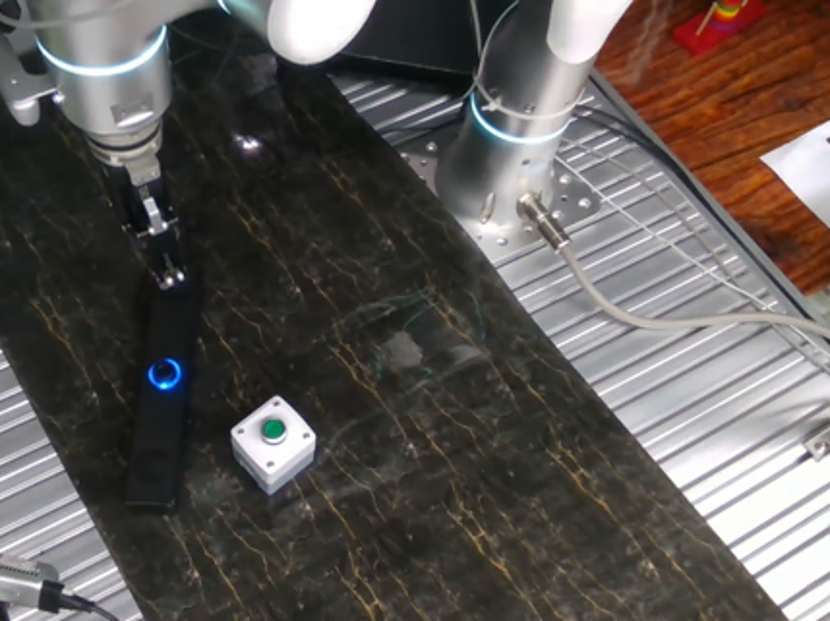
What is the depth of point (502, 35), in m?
0.997
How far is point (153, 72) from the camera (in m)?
0.717
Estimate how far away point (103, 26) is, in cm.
64.7
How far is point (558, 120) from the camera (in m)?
1.062
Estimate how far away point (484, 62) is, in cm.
104.4
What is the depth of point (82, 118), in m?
0.737
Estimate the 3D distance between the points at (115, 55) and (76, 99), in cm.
6.2
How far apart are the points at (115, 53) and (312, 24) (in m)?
0.154
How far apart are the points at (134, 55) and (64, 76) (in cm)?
6.1
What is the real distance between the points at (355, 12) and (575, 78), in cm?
44.8
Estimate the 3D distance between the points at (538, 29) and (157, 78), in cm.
44.2
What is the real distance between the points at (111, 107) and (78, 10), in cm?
9.8
